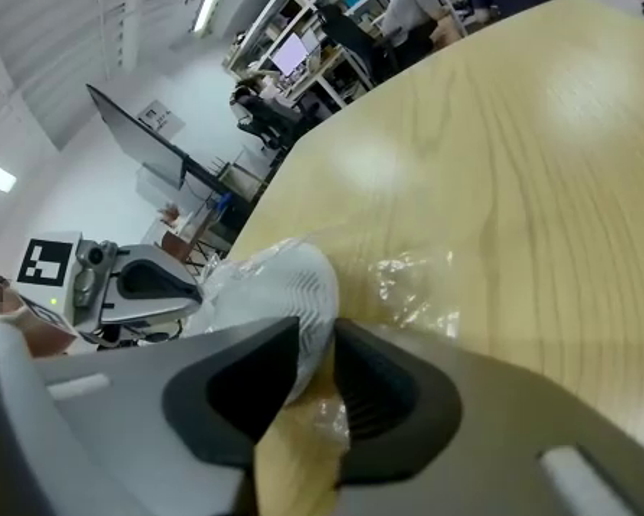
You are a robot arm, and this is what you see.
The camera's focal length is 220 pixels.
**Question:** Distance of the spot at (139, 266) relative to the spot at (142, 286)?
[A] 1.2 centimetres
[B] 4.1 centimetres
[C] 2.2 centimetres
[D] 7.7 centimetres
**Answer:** C

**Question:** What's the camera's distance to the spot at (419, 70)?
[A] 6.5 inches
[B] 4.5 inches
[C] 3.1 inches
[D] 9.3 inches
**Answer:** D

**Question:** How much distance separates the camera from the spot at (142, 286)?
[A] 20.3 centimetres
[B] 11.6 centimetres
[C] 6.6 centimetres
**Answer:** A

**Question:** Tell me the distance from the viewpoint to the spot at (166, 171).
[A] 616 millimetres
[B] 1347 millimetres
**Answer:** B

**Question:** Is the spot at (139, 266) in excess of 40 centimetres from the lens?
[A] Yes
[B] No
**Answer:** B

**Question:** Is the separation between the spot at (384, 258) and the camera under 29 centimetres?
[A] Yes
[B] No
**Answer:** A

